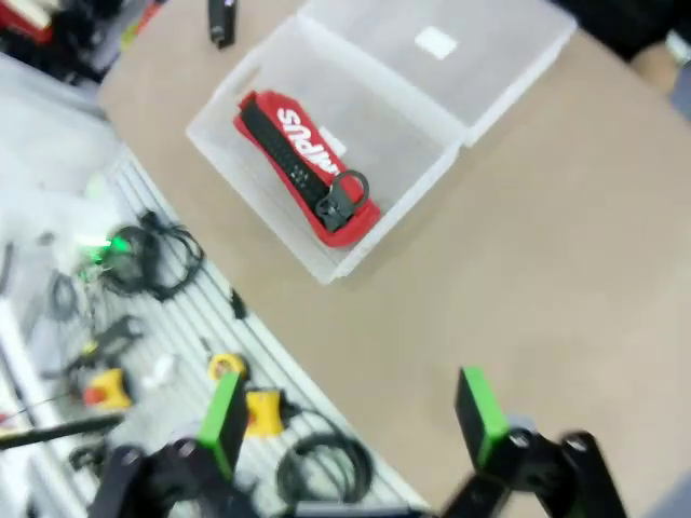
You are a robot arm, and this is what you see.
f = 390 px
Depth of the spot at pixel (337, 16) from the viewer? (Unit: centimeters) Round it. approx. 48 cm
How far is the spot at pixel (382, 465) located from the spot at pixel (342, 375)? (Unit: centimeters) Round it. approx. 22 cm
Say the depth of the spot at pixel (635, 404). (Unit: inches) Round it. approx. 14 in
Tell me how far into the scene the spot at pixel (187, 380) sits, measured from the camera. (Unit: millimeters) approx. 688 mm
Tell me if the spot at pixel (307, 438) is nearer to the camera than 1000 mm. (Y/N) Y
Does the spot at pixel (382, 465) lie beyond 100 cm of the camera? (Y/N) N
